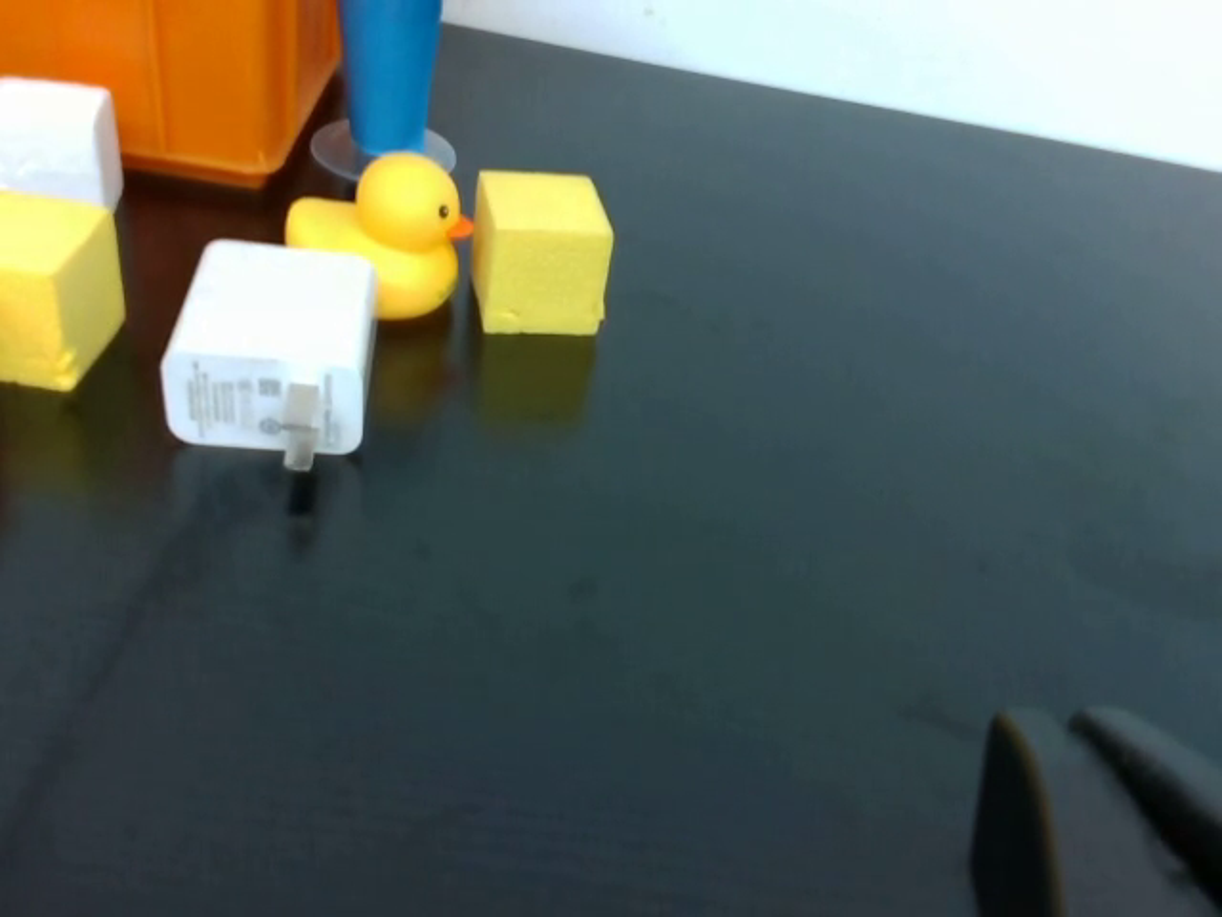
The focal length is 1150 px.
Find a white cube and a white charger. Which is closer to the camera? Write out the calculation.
White cube: at (58, 125), depth ≈ 34.8 cm
White charger: at (270, 354), depth ≈ 29.6 cm
Compare the depths: 29.6 < 34.8
Answer: white charger
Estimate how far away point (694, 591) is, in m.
0.307
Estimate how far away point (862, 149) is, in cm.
53.4
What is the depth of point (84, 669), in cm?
25.4
